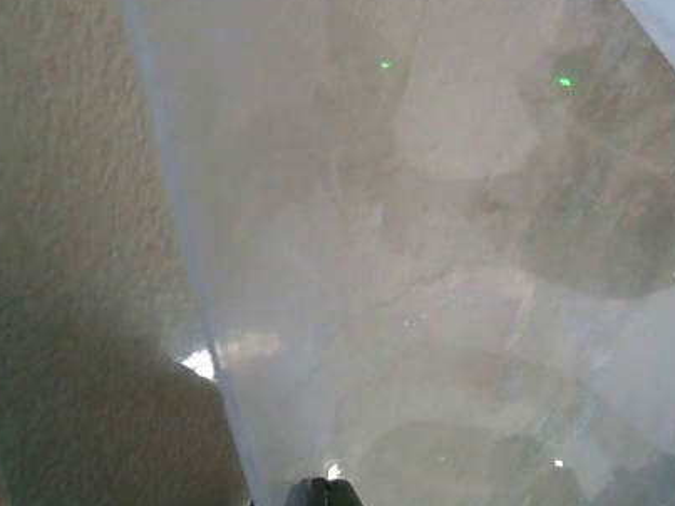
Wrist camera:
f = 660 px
**Question:** Order point (370, 22) and point (638, 66) by distance to the camera: which is closest?
**Answer:** Point (370, 22).

**Question:** quick check: point (667, 468) or point (25, 278) closer to cam?
**Answer:** Point (25, 278).

**Question:** depth from camera for point (300, 0)
Roughly is fine.
**Answer:** 3 inches.

**Question:** For this image, determine the depth of point (277, 444). Roughly is fine.
**Answer:** 4 inches.

**Question:** what depth is point (396, 253) at
Roughly is fine.
**Answer:** 4 inches.

**Question:** Taking depth into account, what's the distance between point (25, 278) and point (638, 66)? Roughly is fine.
**Answer:** 5 inches.

